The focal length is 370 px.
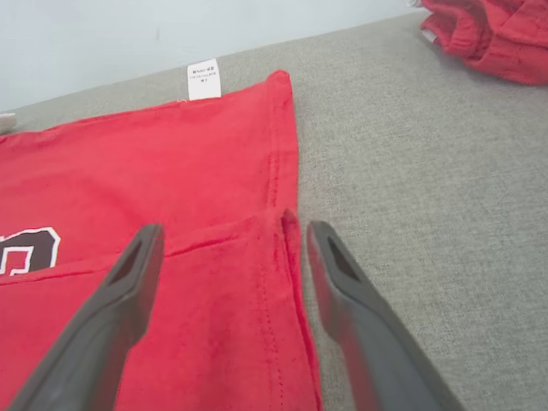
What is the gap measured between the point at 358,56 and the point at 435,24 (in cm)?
6.3

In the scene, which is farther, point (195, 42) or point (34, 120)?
point (195, 42)

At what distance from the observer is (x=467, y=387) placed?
0.135m

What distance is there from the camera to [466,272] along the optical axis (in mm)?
167

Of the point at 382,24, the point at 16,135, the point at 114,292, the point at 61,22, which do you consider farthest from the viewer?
the point at 61,22

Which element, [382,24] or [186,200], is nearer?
[186,200]

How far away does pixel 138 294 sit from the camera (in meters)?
0.084

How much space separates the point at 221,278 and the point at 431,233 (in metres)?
0.104

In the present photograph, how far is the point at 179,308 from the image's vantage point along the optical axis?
0.547ft

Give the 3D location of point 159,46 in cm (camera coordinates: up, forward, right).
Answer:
(24.5, 56.9, -17.7)

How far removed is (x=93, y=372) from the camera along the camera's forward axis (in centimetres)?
6.4

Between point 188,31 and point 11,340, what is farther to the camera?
point 188,31

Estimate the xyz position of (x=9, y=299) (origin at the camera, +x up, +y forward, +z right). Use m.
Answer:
(-0.048, 0.177, -0.136)

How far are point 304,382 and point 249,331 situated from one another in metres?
0.031

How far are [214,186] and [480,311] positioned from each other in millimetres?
155

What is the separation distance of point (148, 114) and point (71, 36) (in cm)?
36.7

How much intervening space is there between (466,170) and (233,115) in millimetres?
165

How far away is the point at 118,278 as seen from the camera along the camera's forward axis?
86mm

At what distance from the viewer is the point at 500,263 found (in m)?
0.168

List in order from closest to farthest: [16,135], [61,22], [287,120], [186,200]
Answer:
[186,200] → [287,120] → [16,135] → [61,22]

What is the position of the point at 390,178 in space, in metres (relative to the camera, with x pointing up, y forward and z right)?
(0.015, 0.213, 0.065)

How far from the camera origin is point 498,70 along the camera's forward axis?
10.15 inches

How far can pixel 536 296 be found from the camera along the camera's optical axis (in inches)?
6.10
